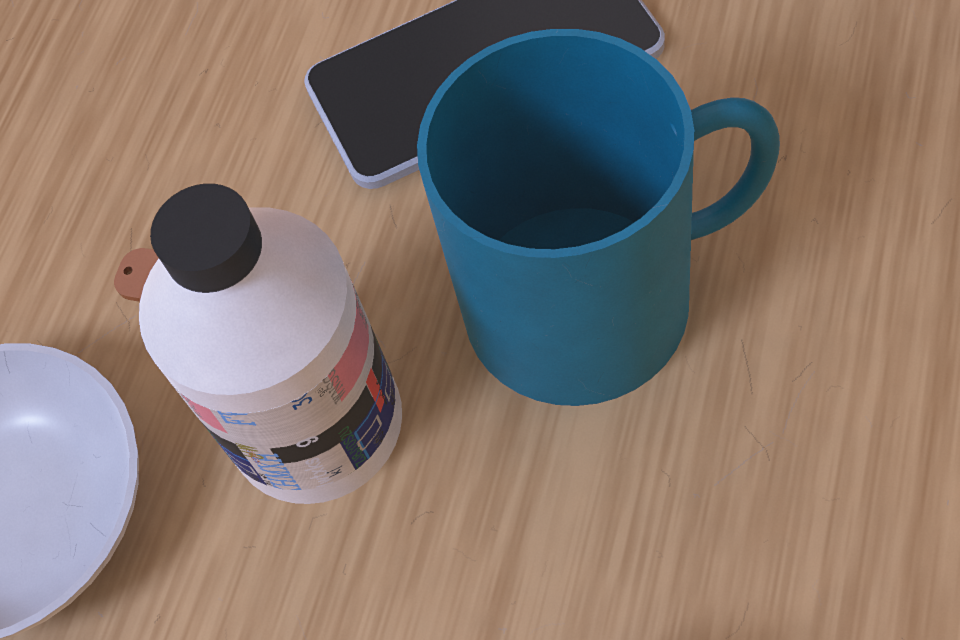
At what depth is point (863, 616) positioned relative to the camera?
45.2 cm

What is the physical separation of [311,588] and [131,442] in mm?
84

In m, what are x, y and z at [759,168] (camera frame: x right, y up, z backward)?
(0.100, 0.054, -0.474)

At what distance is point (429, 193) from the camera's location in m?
0.420

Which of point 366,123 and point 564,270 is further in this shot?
point 366,123

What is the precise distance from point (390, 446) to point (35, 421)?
0.143 m

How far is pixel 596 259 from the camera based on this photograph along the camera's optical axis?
0.407 metres

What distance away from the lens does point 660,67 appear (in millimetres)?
431

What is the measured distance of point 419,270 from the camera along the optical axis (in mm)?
538

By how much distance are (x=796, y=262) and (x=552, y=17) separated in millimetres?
156

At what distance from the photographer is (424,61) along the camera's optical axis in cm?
57.7

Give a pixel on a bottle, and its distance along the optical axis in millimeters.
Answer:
[268,344], 404 millimeters

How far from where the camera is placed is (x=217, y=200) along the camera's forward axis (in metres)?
0.390

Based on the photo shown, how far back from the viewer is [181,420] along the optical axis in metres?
0.520

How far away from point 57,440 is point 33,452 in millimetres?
10

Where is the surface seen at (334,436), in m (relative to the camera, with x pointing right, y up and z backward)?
(-0.050, -0.040, -0.455)

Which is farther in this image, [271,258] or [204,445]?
[204,445]

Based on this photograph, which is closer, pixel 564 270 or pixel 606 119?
pixel 564 270
